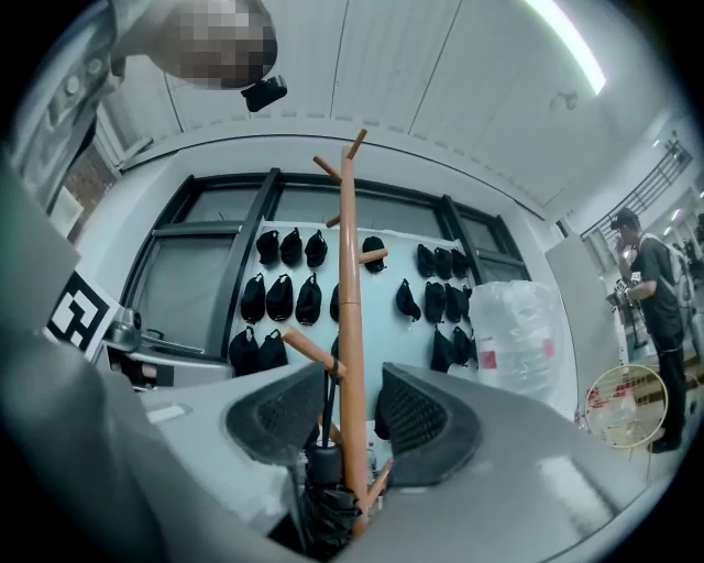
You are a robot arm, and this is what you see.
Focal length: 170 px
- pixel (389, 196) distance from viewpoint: 145.5 cm
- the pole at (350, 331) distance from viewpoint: 20.7 cm
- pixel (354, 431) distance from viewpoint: 15.2 cm
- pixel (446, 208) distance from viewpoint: 146.9 cm
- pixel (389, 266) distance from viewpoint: 107.1 cm
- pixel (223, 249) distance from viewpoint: 87.6 cm
